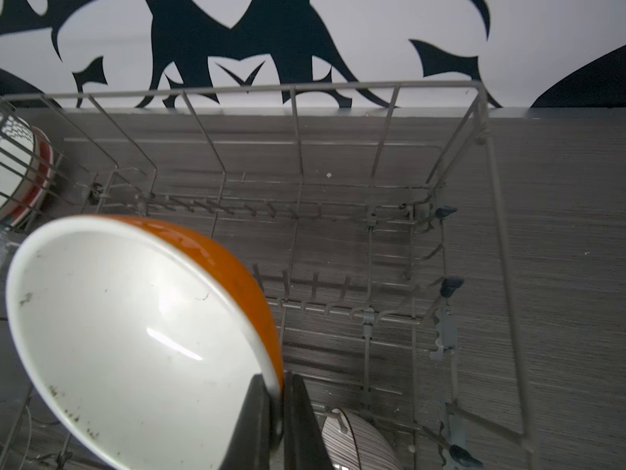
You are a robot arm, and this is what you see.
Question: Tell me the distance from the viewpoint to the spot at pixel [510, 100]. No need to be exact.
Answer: 431 millimetres

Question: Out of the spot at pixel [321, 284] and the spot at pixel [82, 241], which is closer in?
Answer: The spot at pixel [82, 241]

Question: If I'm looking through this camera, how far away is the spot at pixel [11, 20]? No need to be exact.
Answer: 370 millimetres

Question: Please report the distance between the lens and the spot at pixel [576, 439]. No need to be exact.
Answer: 273 millimetres

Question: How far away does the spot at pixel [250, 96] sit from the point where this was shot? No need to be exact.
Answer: 447 millimetres

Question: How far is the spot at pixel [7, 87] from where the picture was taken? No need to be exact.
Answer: 478 millimetres

